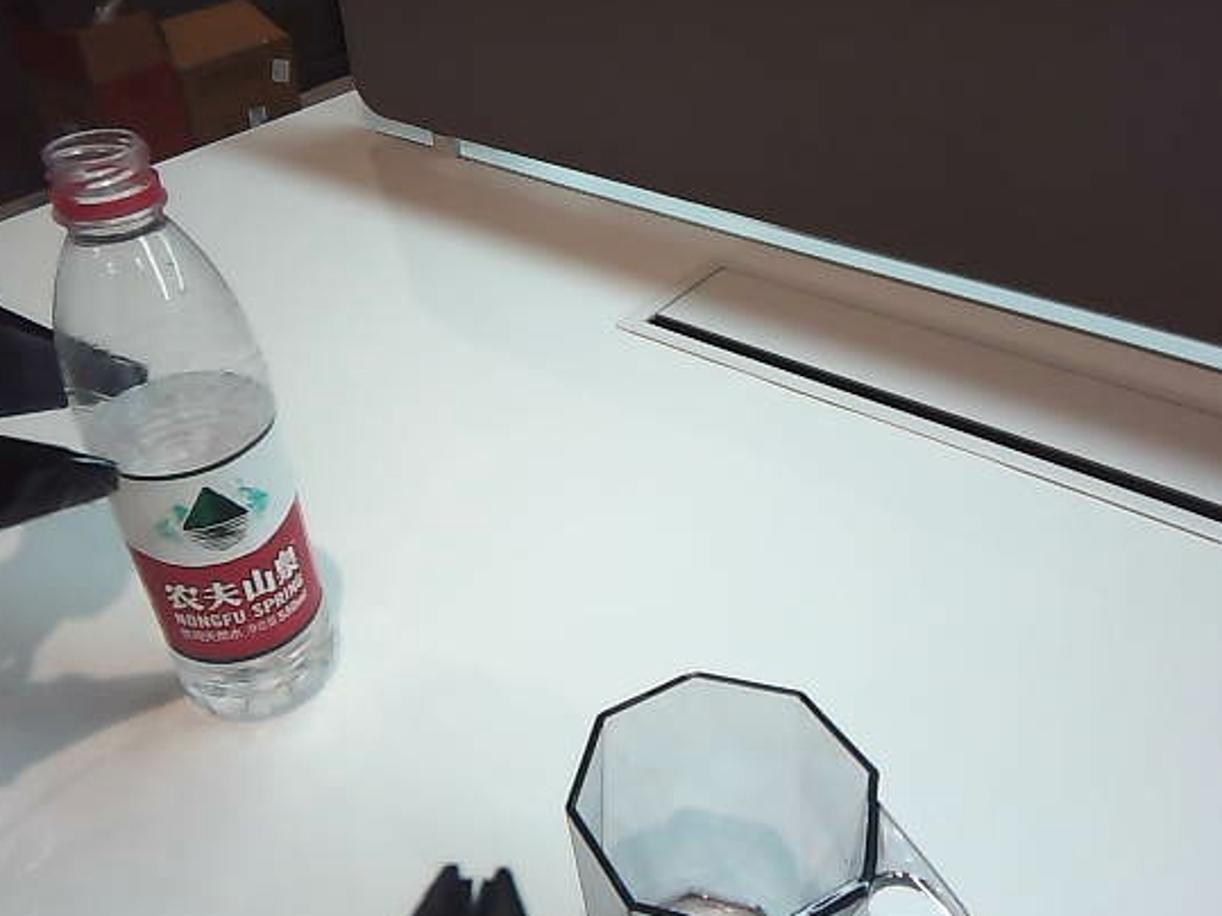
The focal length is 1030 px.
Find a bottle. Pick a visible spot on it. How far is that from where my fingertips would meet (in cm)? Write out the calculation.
Where the fingertips would meet: pixel (481, 912), depth ≈ 9.6 cm
Bottle: pixel (164, 372), depth ≈ 31.0 cm
Ahead = object depth - fingertip depth = 31.0 - 9.6 = 21.4 cm
Right of the fingertips ≈ -11.5 cm
Down from the fingertips ≈ -7.9 cm
Straight-line distance = √(ahead² + right² + down²) = √(21.4² + (-11.5)² + (-7.9)²) = 25.5 cm
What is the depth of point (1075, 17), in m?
0.522
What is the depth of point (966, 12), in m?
0.553
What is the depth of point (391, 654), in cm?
44.8
